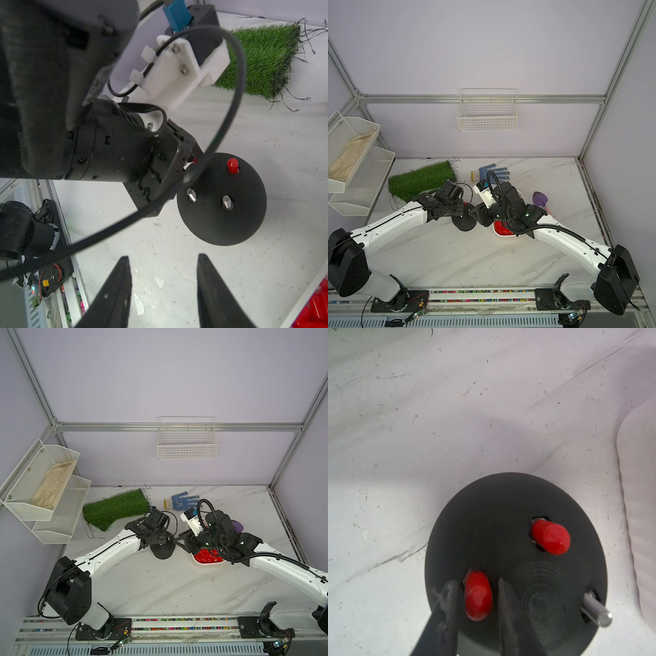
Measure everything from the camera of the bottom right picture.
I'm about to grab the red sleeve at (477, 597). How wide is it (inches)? around 0.4 inches
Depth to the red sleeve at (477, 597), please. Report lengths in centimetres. around 8.8 centimetres
